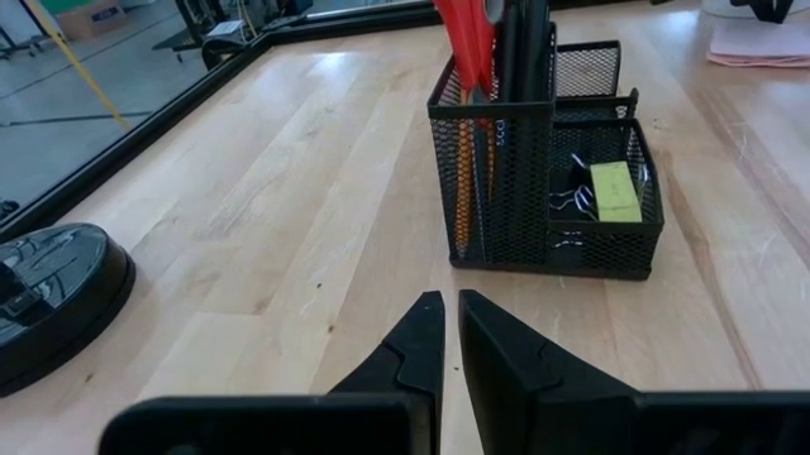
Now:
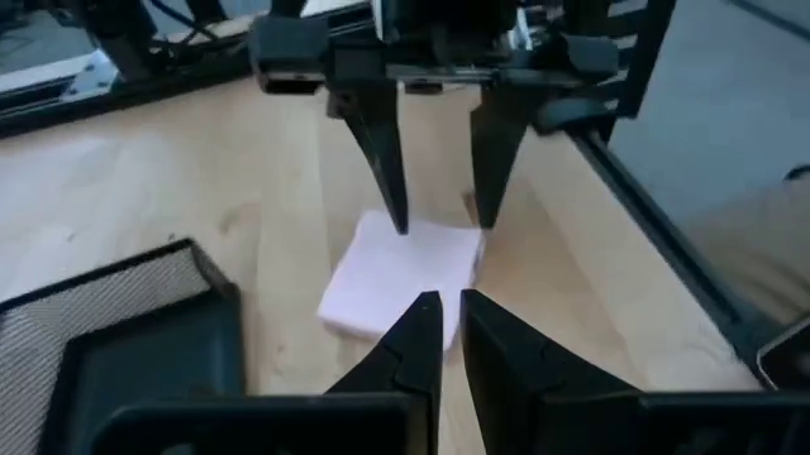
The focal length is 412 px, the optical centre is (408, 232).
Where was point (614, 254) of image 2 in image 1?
out of view
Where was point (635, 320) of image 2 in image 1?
out of view
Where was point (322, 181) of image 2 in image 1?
[664, 58]
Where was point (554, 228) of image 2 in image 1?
out of view
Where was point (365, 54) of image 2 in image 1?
out of view
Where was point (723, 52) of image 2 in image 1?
out of view
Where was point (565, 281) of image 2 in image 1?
out of view
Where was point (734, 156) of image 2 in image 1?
out of view
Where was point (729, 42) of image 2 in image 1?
out of view
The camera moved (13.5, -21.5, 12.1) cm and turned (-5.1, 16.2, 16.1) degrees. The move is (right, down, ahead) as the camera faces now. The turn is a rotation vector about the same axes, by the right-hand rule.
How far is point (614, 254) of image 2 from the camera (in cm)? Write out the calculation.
Match in image 1: out of view, so can't triangulate
Estimated depth ≈ 22.2 cm
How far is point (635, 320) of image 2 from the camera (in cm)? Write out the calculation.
Match in image 1: out of view, so can't triangulate
Estimated depth ≈ 19.8 cm
